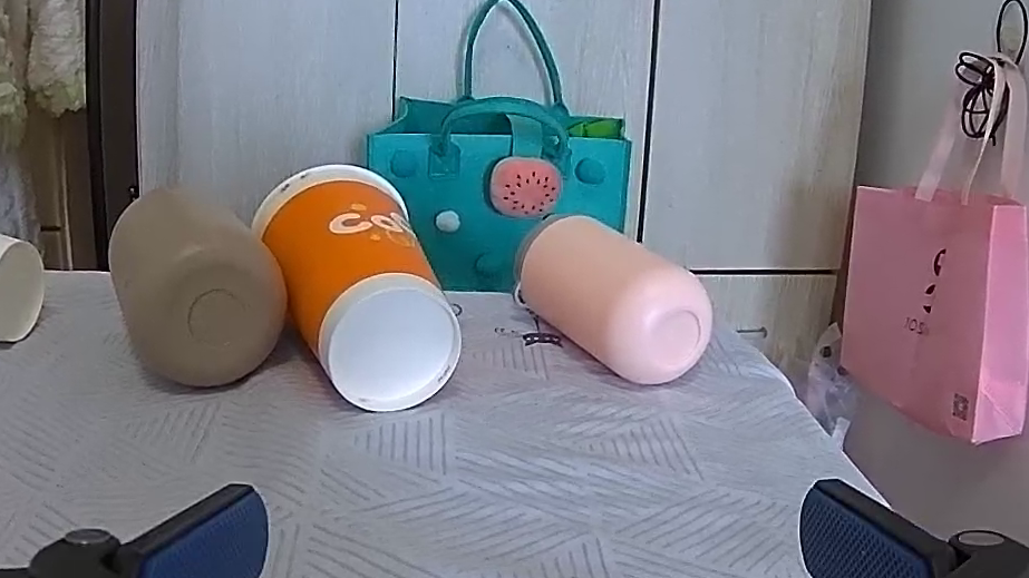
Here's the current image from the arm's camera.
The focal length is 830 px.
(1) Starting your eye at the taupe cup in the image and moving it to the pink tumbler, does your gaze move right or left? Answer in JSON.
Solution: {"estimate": "right"}
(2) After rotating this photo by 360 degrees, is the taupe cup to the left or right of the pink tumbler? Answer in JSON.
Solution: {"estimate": "left"}
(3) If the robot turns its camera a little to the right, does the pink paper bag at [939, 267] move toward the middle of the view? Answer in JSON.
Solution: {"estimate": "yes"}
